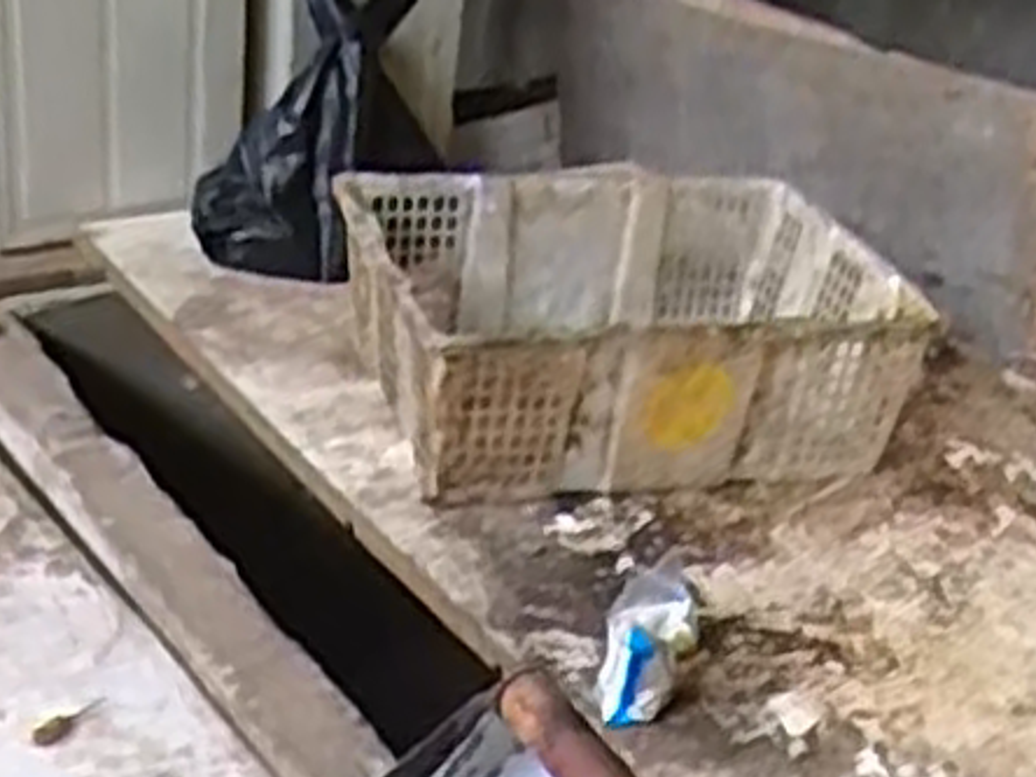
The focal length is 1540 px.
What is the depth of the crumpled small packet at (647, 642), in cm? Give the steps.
Endpoints: (664, 558), (635, 724)
Actual size ≈ 11.9 cm
Apparent size = √((664 − 635)² + (724 − 558)²) = 169 px
Distance from the camera = focal length × actual size / apparent size = 1540 × 11.9 / 169 = 108.4 cm
